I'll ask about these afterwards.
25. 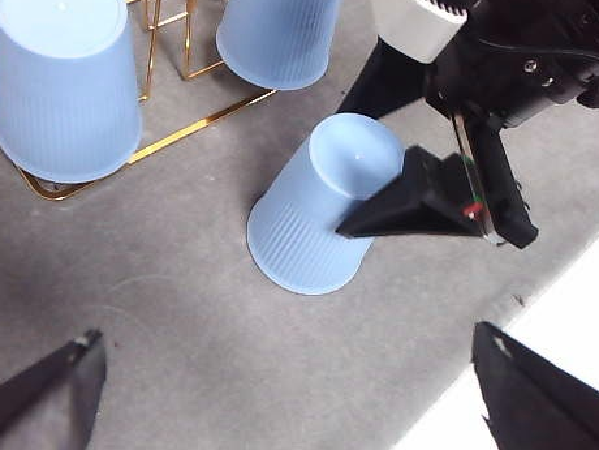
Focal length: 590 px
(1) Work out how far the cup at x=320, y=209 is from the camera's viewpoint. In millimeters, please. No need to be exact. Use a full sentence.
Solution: The distance between the camera and the cup at x=320, y=209 comes out to 315 mm.
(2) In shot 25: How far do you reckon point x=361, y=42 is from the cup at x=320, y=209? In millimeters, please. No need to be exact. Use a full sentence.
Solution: The Euclidean distance from point x=361, y=42 to the cup at x=320, y=209 measures 255 mm.
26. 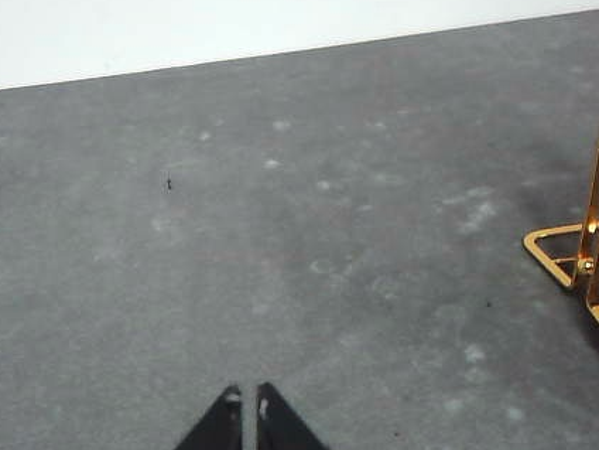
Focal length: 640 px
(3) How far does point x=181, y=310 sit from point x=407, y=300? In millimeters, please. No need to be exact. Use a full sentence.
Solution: The distance from point x=407, y=300 to point x=181, y=310 is 118 mm.
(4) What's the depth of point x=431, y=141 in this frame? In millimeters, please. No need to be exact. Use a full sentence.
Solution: The picture puts point x=431, y=141 at a depth of 492 mm.
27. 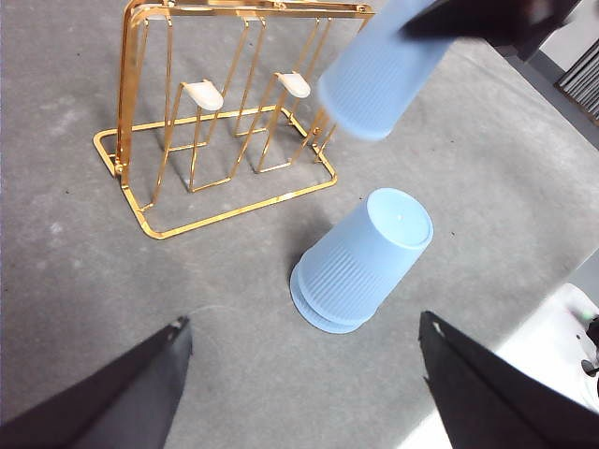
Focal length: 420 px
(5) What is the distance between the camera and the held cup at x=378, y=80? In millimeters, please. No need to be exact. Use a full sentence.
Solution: From the lens, the held cup at x=378, y=80 is about 283 mm away.
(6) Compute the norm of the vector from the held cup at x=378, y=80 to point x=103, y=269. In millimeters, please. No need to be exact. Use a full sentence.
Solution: Measured point to point, the held cup at x=378, y=80 and point x=103, y=269 are 253 mm apart.
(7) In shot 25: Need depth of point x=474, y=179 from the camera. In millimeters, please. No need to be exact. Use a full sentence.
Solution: Looking through the camera, point x=474, y=179 is about 267 mm away.
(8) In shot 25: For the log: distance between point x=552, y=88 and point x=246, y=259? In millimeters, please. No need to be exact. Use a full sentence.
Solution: Measured point to point, point x=552, y=88 and point x=246, y=259 are 215 mm apart.
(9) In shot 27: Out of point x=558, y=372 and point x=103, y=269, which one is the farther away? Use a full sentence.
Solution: Measured from the camera, the farther of point x=558, y=372 and point x=103, y=269 is point x=558, y=372.
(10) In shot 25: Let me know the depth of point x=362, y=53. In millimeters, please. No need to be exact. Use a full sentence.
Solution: The depth at point x=362, y=53 is 510 mm.
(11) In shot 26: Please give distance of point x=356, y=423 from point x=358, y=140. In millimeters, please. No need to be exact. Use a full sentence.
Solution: Measured in 3D, the distance from point x=356, y=423 to point x=358, y=140 is 280 mm.
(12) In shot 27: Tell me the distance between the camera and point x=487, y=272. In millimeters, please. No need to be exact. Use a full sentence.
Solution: The distance between the camera and point x=487, y=272 comes out to 513 mm.
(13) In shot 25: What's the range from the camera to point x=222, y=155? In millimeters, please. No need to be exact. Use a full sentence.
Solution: The distance from the camera to point x=222, y=155 is 424 mm.
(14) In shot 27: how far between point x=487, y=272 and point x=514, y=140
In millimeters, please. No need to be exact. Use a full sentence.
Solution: The vector from point x=487, y=272 to point x=514, y=140 has a length of 327 mm.
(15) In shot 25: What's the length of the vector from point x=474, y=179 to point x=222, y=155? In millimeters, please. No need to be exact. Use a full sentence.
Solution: From point x=474, y=179 to point x=222, y=155 it is 209 mm.
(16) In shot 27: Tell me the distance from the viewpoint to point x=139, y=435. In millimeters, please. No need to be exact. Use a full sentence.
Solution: The camera sees point x=139, y=435 at a depth of 92 mm.
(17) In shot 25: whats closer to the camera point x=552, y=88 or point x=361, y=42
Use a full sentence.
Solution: In the depth comparison of point x=552, y=88 and point x=361, y=42, the closer one is point x=552, y=88.
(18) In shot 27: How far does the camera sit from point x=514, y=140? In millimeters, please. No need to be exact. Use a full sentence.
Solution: The camera is separated from point x=514, y=140 by 731 mm.
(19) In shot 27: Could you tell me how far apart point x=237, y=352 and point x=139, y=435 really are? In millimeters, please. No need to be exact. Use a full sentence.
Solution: Point x=237, y=352 and point x=139, y=435 are 258 mm apart.
